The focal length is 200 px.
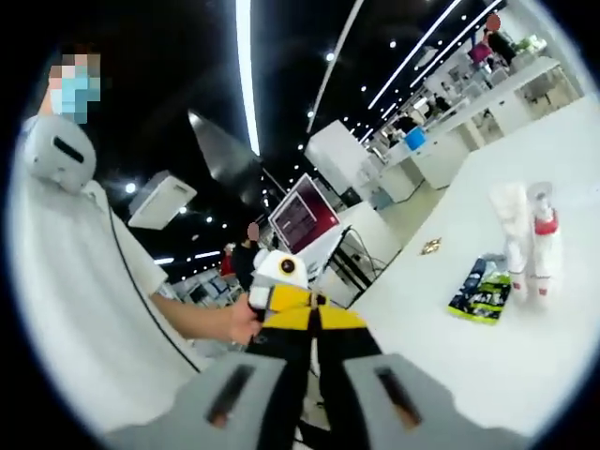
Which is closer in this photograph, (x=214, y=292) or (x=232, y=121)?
(x=232, y=121)

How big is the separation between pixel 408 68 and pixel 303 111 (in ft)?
11.773

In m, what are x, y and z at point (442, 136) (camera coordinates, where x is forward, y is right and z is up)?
(2.013, 1.688, 1.100)

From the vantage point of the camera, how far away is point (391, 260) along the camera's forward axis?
83.67 inches

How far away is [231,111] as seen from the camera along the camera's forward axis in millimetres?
2268

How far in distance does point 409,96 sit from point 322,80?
3.229 meters

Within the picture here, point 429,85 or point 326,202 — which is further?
point 429,85

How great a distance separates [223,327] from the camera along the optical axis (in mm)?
259

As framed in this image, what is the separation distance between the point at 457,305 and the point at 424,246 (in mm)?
302

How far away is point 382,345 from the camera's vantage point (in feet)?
1.086

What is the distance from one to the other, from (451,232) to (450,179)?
2506 millimetres

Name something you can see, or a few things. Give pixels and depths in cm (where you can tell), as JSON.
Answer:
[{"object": "white table", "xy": [441, 347], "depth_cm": 22.1}, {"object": "white shirt", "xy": [75, 310]}, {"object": "red collar", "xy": [543, 230]}, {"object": "white tube", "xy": [509, 220]}]

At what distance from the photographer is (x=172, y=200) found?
88.34 inches

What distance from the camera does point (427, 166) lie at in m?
2.529

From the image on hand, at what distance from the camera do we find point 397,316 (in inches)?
14.92

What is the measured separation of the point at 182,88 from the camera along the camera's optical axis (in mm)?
1386

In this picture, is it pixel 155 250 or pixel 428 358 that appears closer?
pixel 428 358

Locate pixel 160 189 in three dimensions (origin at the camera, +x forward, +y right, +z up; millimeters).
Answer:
(1878, -1902, 374)
